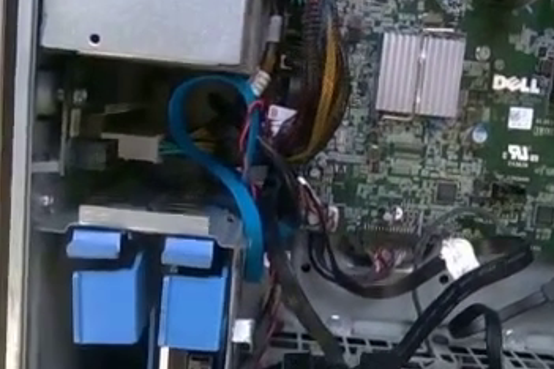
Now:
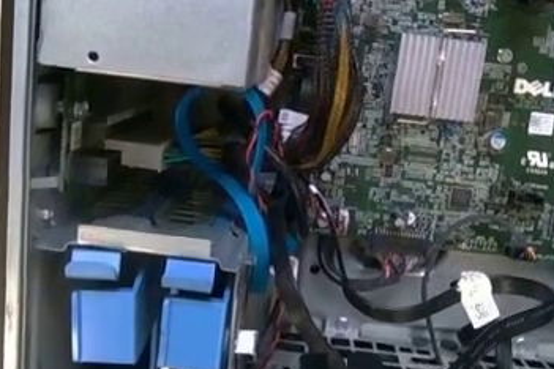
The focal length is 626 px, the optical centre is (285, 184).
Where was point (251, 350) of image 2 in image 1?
[247, 339]
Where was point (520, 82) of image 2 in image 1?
[498, 79]
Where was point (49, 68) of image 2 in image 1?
[52, 51]
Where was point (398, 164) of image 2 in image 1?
[384, 161]
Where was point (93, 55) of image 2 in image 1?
[95, 38]
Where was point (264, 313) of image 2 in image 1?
[258, 304]
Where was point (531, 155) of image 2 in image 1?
[511, 149]
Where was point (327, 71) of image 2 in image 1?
[315, 63]
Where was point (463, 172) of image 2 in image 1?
[447, 167]
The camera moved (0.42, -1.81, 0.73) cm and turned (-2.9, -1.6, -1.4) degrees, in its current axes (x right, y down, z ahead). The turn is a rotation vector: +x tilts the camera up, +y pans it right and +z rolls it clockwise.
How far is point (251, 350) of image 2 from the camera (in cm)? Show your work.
In image 1: (247, 339)
Lens distortion: small
Corrected for the turn = (247, 339) rotated by (2.9, 1.6, 1.4) degrees = (262, 305)
Parallax in y = 305 - 350 = -45 px
Pixels from centre = 305 - 184 = 121 px
Depth = (focal length * move down - pixels from centre * move ahead) / parallax = (626 * (-1.81) - 121 * 0.73) / (-45) = (-1133.06 - 88.33) / (-45) = -1221.39 / (-45) = 27.1 cm
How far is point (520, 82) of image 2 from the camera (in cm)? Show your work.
In image 1: (498, 79)
Lens distortion: small
Corrected for the turn = (498, 79) rotated by (2.9, 1.6, 1.4) degrees = (523, 50)
Parallax in y = 50 - 82 = -32 px
Pixels from centre = 50 - 184 = -134 px
Depth = (focal length * move down - pixels from centre * move ahead) / parallax = (626 * (-1.81) - (-134) * 0.73) / (-32) = (-1133.06 - (-97.82)) / (-32) = -1035.24 / (-32) = 32.4 cm
